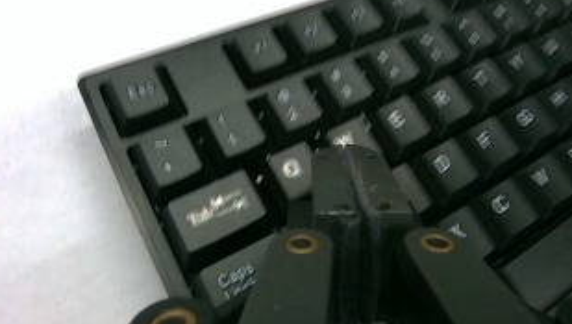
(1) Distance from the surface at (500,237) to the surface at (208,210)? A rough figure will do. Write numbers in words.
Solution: Eight centimetres
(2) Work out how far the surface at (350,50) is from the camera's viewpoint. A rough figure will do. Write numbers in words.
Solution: Thirteen centimetres
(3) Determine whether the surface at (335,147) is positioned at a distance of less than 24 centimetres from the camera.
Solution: Yes
